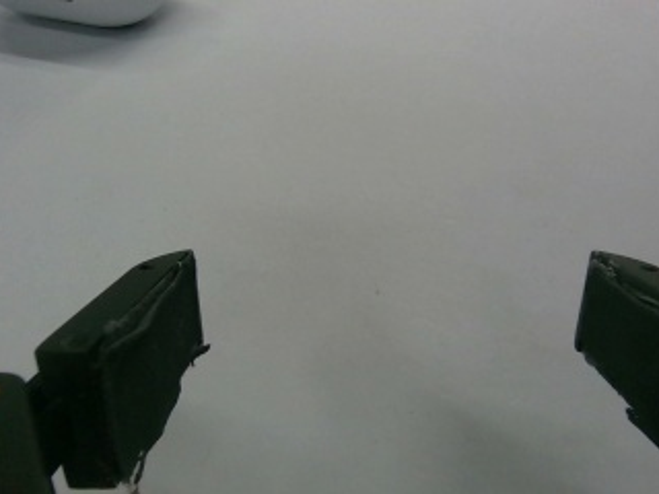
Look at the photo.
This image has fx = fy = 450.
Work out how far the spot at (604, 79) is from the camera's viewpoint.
241 millimeters
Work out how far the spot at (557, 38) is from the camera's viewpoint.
271 millimeters
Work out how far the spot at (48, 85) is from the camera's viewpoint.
243 millimeters
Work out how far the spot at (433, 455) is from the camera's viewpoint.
127 millimeters
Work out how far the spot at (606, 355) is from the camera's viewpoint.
83 millimeters
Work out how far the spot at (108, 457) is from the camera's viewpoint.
65 millimeters
